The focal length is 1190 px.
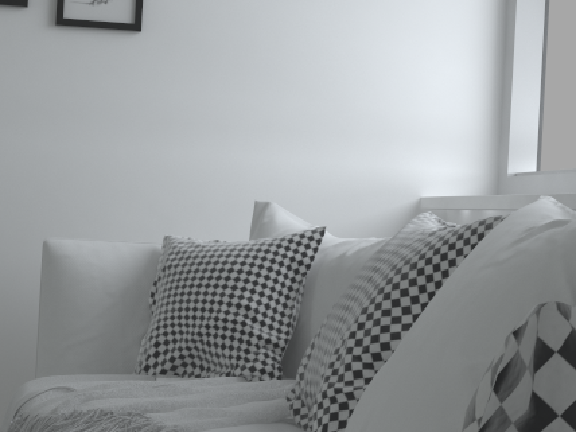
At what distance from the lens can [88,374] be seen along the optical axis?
2556 mm

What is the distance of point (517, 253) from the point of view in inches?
62.7

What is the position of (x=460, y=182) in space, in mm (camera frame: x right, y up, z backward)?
(456, 90, -3215)

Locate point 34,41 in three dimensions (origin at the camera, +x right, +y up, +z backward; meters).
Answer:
(-0.64, 0.44, -2.98)

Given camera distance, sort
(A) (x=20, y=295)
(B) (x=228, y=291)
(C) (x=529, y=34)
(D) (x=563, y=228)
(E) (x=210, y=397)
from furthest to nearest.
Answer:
(C) (x=529, y=34) → (A) (x=20, y=295) → (B) (x=228, y=291) → (E) (x=210, y=397) → (D) (x=563, y=228)

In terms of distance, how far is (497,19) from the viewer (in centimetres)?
323

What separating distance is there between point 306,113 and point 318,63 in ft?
0.44

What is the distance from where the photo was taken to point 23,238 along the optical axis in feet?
9.78

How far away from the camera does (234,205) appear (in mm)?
3091

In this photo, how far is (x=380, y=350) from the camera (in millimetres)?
1920

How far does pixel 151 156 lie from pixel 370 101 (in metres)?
0.60

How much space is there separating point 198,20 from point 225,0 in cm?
9

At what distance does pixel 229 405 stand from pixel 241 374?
0.24 meters

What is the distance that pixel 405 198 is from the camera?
3184 mm

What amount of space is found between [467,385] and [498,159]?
1.84 m

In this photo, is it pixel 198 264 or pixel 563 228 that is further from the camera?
pixel 198 264

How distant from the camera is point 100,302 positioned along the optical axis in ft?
8.91

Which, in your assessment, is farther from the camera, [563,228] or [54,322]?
[54,322]

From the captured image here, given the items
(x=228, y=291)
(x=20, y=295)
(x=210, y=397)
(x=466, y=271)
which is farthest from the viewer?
(x=20, y=295)

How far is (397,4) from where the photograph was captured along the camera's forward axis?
3.18 m

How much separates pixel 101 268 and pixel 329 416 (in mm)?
1007

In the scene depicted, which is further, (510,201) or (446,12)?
(446,12)

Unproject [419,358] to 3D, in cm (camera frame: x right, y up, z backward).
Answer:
(17, -19, -160)
